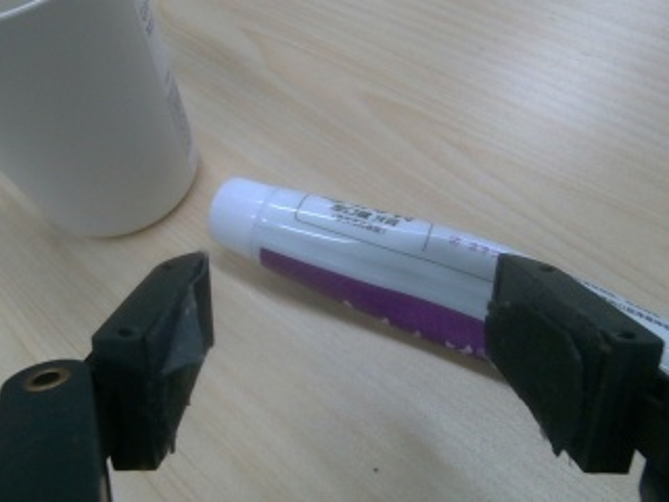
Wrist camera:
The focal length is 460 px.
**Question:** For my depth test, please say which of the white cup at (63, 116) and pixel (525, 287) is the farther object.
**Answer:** white cup at (63, 116)

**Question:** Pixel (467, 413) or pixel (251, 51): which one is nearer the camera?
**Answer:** pixel (467, 413)

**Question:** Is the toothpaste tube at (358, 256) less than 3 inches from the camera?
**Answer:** no

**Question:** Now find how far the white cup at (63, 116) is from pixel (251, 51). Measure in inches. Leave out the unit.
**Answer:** 5

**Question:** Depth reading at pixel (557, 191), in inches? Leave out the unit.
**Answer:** 8

